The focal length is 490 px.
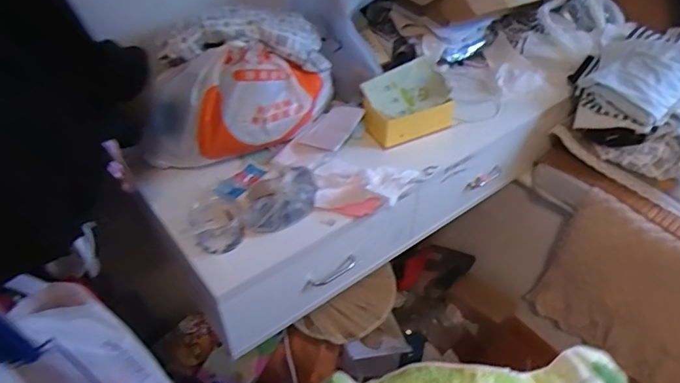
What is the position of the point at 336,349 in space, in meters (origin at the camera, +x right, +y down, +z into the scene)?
(-0.009, 0.420, 1.295)

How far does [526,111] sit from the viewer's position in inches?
42.78

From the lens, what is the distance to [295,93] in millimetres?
885

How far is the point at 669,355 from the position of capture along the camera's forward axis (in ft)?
3.468

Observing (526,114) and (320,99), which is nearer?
(320,99)

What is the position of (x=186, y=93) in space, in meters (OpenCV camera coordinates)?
(-0.266, -0.170, 0.855)

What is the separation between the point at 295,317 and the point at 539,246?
0.788 metres

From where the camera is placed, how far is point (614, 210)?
100.9cm

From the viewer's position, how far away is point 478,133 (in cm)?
101.5

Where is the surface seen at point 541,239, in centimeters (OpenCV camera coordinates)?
(56.5, 13.4, 135.2)

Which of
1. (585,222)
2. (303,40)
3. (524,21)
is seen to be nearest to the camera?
(303,40)

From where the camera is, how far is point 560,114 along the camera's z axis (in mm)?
1118

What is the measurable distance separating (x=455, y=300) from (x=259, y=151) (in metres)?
0.838

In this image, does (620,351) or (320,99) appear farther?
(620,351)

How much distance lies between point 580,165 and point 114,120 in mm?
967

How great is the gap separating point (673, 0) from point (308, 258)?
117.9 cm

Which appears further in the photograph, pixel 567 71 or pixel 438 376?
pixel 567 71

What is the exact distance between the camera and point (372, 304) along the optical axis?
132.7 centimetres

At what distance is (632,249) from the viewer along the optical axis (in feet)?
3.345

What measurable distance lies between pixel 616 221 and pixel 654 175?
0.421ft

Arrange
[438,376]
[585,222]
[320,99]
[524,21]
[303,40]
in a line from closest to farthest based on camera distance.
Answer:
[438,376], [303,40], [320,99], [585,222], [524,21]

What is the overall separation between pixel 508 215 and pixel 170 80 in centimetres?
98.3

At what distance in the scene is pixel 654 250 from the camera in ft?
3.227
